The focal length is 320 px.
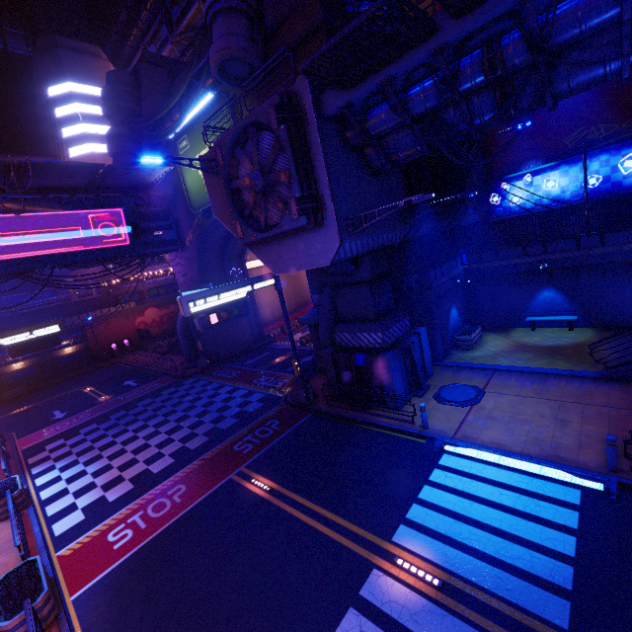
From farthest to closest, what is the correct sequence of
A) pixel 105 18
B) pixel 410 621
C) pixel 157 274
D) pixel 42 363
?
1. pixel 105 18
2. pixel 157 274
3. pixel 42 363
4. pixel 410 621

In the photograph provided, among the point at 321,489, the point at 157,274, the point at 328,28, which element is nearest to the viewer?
the point at 321,489

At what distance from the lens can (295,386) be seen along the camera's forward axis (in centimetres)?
2020

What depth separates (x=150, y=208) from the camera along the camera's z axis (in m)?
26.4

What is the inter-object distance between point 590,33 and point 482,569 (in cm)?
1270

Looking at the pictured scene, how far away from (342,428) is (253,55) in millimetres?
17745

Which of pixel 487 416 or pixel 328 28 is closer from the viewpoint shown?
pixel 487 416

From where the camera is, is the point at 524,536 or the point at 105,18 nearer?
the point at 524,536

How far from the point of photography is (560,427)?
11.1 m

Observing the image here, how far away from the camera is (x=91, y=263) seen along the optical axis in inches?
975

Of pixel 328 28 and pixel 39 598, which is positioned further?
pixel 328 28

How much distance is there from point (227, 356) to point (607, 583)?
27461mm

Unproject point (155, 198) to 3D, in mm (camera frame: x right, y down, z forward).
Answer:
(-13473, -9825, 26531)

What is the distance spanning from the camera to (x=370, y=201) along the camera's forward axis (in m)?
12.8

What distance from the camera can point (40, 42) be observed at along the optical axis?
41.2 meters

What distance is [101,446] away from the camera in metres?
18.1

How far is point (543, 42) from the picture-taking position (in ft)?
24.9

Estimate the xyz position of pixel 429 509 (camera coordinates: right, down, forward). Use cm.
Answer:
(332, 568, 929)

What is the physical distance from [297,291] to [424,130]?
30.8 m

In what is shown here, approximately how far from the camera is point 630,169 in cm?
1969

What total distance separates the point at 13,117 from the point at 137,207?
61588 mm

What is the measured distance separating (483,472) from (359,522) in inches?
169

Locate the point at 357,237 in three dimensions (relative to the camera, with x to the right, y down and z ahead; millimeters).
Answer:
(1605, -3003, 12086)
